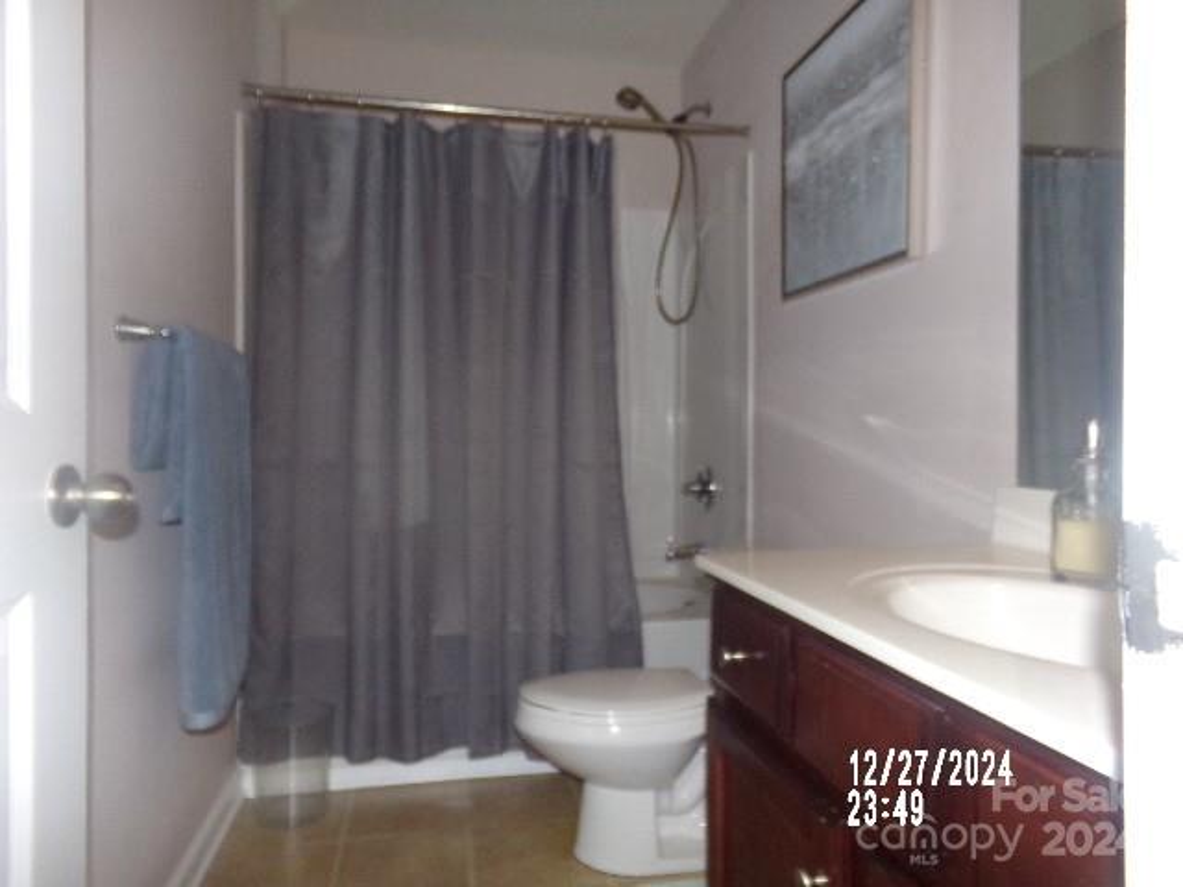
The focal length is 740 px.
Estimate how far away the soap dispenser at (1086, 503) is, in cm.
92.0
